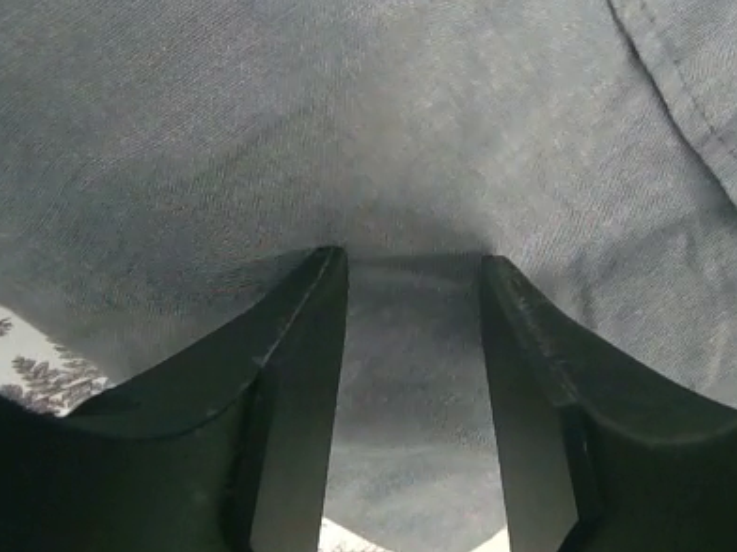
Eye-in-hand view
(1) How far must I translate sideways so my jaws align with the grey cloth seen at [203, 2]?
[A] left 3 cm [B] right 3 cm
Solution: A
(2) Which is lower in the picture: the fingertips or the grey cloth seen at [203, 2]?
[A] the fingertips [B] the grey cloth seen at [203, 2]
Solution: A
